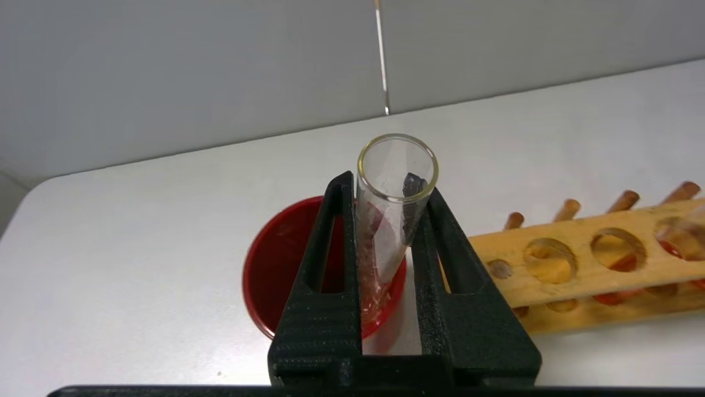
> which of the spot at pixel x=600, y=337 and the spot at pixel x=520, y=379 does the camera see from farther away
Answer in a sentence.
The spot at pixel x=600, y=337 is further away.
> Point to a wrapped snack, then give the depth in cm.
I don't see a wrapped snack.
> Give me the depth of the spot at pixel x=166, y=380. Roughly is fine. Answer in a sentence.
I'd estimate 24 cm.
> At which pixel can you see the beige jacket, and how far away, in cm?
The camera can't see the beige jacket from here.
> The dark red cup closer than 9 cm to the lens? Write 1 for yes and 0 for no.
0
